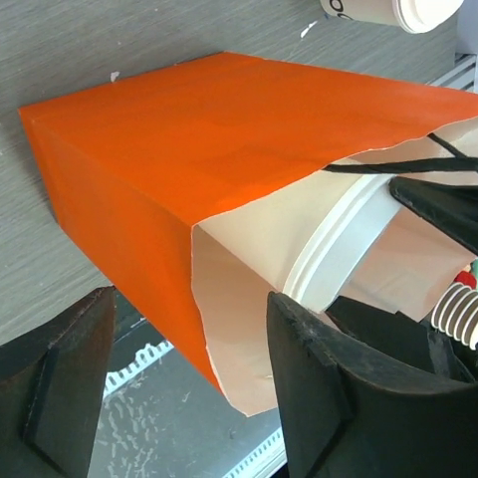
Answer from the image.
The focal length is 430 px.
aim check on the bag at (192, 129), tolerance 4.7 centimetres yes
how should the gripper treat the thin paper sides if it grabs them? pinch gently so they don't tear or crumple
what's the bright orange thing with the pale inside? an open paper bag
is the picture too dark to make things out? no, it's lit well enough to see things clearly, though it's a little soft.
